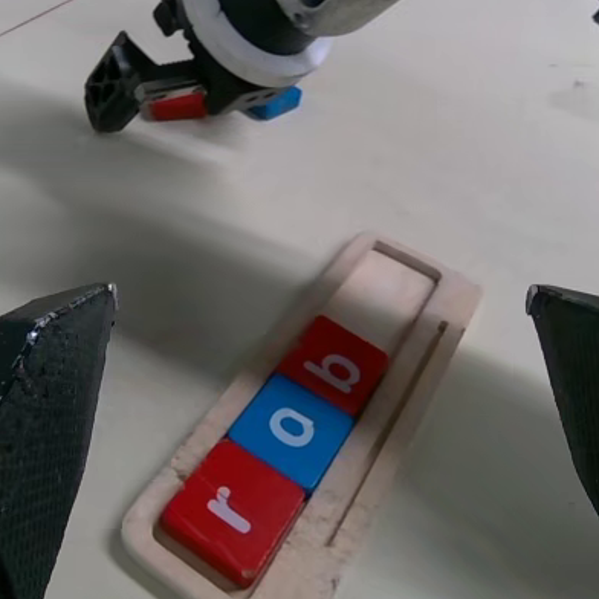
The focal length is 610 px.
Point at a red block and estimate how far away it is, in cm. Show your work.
Location: (233, 512)
Endpoints: (201, 557), (268, 466)
Size in the image = √((268 − 201)² + (557 − 466)²) = 113 px
Actual size ≈ 3.4 cm
Distance = focal length × actual size / size in the image = 610 × 3.4 / 113 = 18.4 cm
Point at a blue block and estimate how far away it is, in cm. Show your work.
Location: (288, 427)
Endpoints: (250, 401), (334, 457)
Size in the image = √((334 − 250)² + (457 − 401)²) = 101 px
Actual size ≈ 3.4 cm
Distance = focal length × actual size / size in the image = 610 × 3.4 / 101 = 20.5 cm
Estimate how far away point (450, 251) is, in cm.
30.0
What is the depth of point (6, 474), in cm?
6.4
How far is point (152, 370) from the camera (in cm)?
22.2
